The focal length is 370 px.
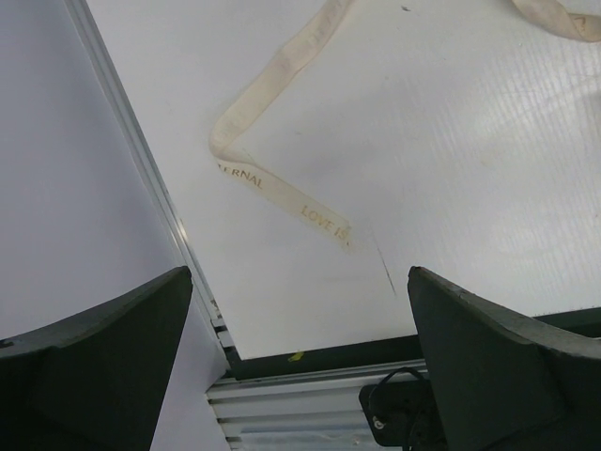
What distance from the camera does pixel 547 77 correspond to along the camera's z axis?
0.895 ft

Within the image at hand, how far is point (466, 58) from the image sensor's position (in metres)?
0.287

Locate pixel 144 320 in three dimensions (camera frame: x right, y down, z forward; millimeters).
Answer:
(-47, 25, 108)

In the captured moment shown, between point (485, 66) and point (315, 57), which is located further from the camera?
point (315, 57)

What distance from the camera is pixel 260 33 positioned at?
13.16 inches

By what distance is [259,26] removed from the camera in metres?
0.333

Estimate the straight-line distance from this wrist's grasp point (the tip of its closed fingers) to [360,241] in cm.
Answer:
21.3

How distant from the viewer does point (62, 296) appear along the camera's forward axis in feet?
1.233

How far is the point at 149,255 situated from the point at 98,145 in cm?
14.7

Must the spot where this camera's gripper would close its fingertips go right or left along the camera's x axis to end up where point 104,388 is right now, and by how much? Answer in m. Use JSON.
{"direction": "left", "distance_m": 0.045}

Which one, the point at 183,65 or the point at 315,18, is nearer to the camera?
the point at 315,18

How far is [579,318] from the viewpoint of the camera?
30.9cm

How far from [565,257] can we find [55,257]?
466 mm

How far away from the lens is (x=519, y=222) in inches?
12.05

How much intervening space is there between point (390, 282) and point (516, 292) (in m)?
0.105

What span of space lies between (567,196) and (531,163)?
3.7 centimetres

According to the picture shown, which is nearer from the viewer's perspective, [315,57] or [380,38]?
[380,38]

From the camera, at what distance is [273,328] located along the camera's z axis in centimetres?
42.1

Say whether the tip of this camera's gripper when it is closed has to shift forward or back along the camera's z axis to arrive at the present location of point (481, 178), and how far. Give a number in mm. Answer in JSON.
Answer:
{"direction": "forward", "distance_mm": 157}

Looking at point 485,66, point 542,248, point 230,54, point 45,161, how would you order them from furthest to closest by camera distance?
point 45,161
point 230,54
point 542,248
point 485,66

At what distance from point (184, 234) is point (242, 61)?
0.202 metres

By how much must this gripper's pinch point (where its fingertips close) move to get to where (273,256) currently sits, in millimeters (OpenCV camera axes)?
(-34, 10, 245)

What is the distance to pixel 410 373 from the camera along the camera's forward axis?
377 millimetres

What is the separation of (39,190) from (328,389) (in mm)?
368

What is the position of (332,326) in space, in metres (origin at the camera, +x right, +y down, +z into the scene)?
(0.026, 0.098, 0.393)

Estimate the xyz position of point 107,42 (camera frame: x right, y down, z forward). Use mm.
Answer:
(-213, -199, 399)

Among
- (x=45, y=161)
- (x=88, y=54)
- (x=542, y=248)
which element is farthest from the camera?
(x=88, y=54)
